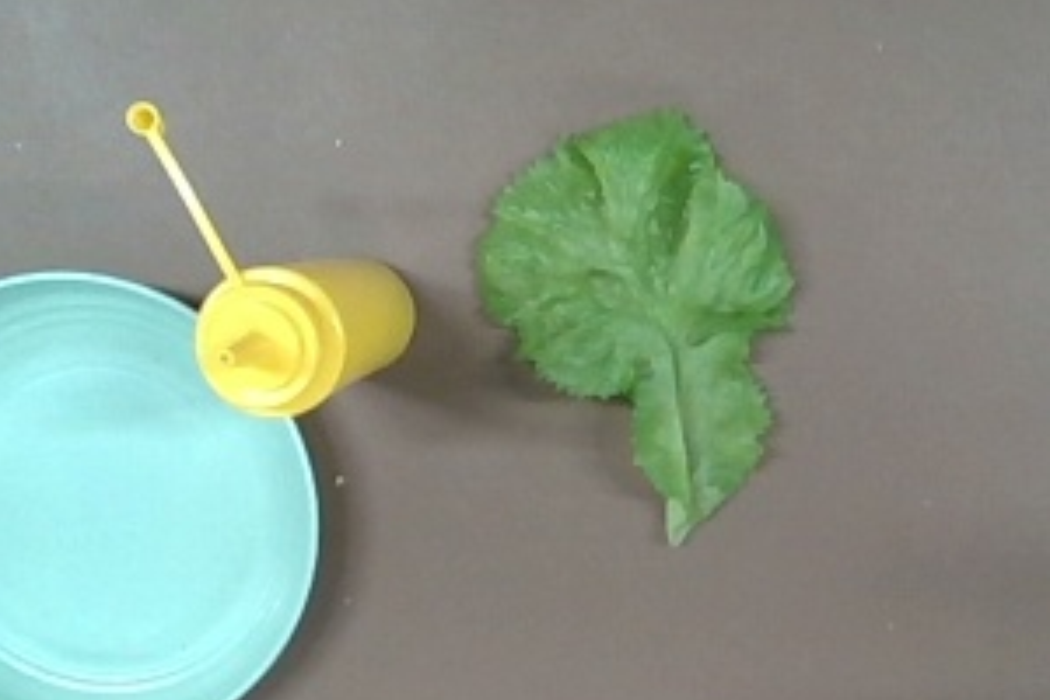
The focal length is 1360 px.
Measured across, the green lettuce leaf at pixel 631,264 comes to 0.14 m.
